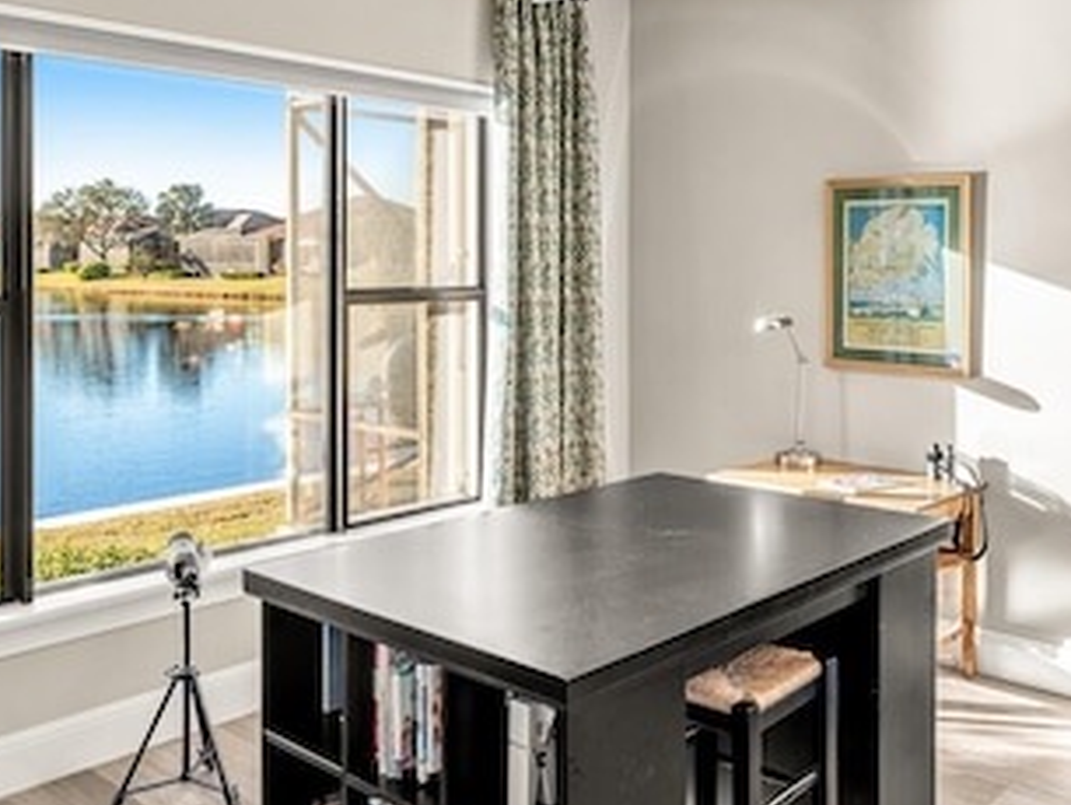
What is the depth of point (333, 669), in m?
2.049
